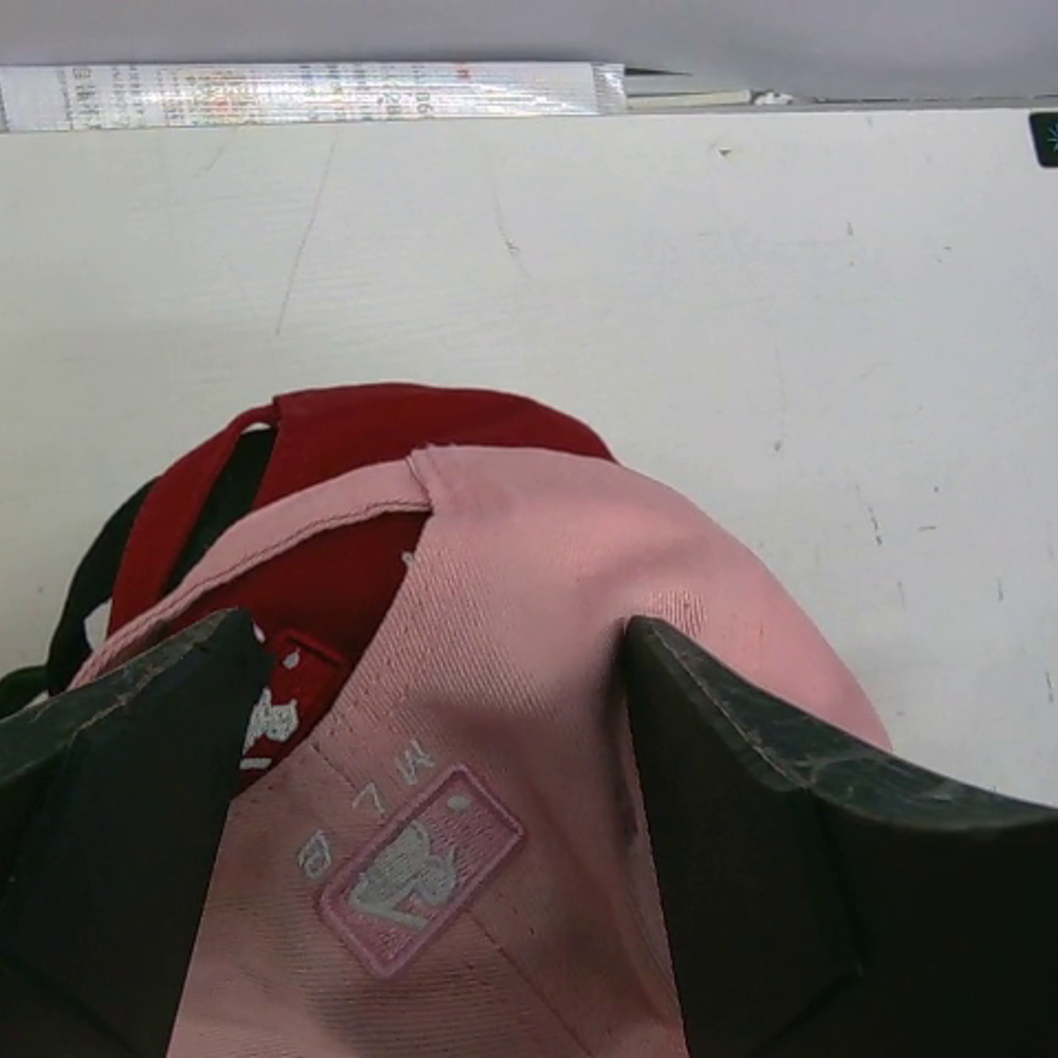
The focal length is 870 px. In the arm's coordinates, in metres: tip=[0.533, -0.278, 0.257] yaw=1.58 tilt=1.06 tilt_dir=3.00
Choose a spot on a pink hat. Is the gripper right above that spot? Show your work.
Pink hat: pixel (549, 574)
Going straight down, the gripper lands at: (435, 634)
Error right in the image ≈ 0.017 m
Error up in the image ≈ 0.010 m
Image right, in the arm's axes = (cos(yaw), sin(yaw)) = (cos(1.58), sin(1.58)) = (-0.009, 1.000)
Image up, in the arm's axes = (-sin(yaw), cos(yaw)) = (-1.000, -0.009)
Move = error right · image right + error up · image up = 0.017 · (-0.009, 1.000) + 0.010 · (-1.000, -0.009) = (-0.010, 0.017) m
New position = tip + move = (0.533, -0.278) + (-0.010, 0.017) = (0.523, -0.261) m
Length of the move = √((-0.010)² + 0.017²) = 0.01972 m
Lined up (within 0.02 m)? 0.01972 < 0.02, so yes
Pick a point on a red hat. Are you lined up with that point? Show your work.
Red hat: pixel (329, 441)
Going straight down, the gripper lands at: (435, 634)
Error right in the image ≈ -0.018 m
Error up in the image ≈ 0.036 m
Image right, in the arm's axes = (cos(yaw), sin(yaw)) = (cos(1.58), sin(1.58)) = (-0.009, 1.000)
Image up, in the arm's axes = (-sin(yaw), cos(yaw)) = (-1.000, -0.009)
Move = error right · image right + error up · image up = -0.018 · (-0.009, 1.000) + 0.036 · (-1.000, -0.009) = (-0.036, -0.018) m
New position = tip + move = (0.533, -0.278) + (-0.036, -0.018) = (0.497, -0.296) m
Length of the move = √((-0.036)² + (-0.018)²) = 0.040 m
Lined up (within 0.02 m)? 0.040 ≥ 0.02, so no
